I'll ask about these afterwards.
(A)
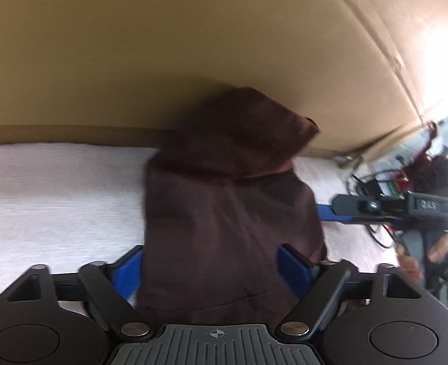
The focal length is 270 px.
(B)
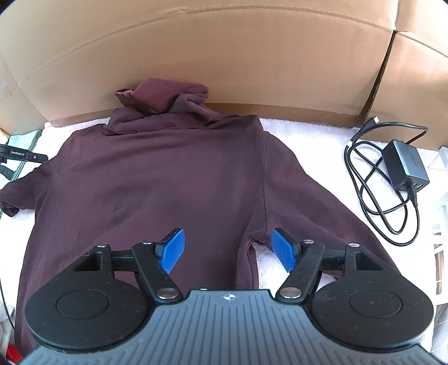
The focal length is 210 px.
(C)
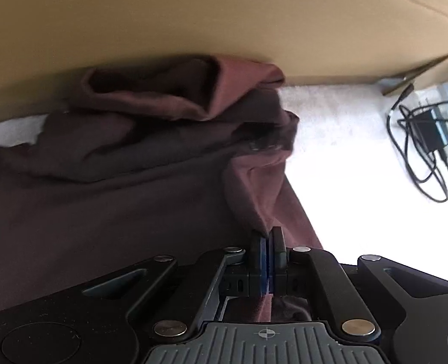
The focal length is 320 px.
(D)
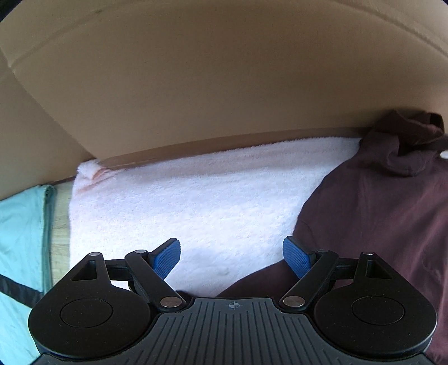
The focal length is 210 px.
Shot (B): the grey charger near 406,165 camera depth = 168 mm
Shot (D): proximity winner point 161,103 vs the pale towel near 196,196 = point 161,103
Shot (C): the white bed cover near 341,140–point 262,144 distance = 117 mm
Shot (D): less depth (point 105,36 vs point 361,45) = point 105,36
